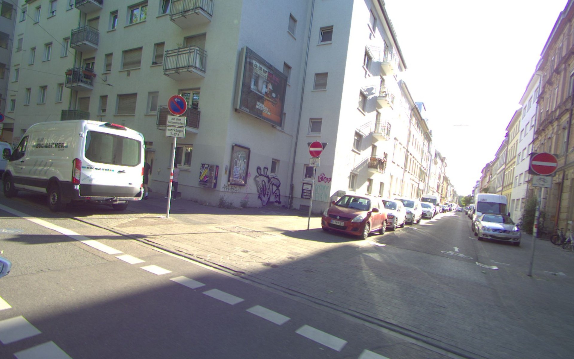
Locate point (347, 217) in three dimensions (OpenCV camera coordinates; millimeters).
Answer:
(2065, 1010, 10257)

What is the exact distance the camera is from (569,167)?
17.4 metres

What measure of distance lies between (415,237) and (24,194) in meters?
15.5

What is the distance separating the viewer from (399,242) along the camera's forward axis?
11.0 metres

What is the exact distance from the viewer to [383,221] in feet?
40.1

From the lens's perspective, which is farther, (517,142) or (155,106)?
(517,142)

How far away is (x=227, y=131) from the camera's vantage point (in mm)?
13646

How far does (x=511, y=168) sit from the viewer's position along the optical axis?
4111 cm

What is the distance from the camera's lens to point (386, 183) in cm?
2915

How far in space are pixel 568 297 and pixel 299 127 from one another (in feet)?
47.5

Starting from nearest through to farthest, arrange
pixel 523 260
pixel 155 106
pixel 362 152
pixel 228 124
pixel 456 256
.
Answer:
pixel 456 256 → pixel 523 260 → pixel 228 124 → pixel 155 106 → pixel 362 152

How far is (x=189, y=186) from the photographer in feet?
48.2

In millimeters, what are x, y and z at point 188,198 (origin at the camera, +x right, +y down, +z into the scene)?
(-4972, 542, 14690)

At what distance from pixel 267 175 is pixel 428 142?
47.1 metres

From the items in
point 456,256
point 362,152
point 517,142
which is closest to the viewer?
point 456,256

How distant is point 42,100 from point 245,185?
21.6 m

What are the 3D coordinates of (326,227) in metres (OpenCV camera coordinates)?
(1.35, 1.37, 10.61)

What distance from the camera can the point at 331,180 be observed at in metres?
17.2

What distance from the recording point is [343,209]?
35.1 feet

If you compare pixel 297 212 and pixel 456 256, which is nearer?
pixel 456 256

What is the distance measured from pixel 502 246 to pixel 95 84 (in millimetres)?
25597

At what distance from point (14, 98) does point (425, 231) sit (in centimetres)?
3638

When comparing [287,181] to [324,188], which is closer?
[324,188]
